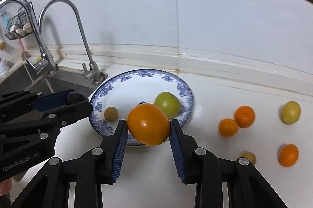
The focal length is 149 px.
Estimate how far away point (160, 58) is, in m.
0.393
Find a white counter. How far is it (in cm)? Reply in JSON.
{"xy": [218, 91], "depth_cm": 31.2}
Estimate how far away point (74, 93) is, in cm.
15.7
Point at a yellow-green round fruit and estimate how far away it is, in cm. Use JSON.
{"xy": [167, 104], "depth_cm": 24.5}
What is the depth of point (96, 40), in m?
0.459
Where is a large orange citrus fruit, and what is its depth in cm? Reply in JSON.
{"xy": [149, 127], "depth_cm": 10.5}
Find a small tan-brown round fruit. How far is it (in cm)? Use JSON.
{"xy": [111, 113], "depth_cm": 26.7}
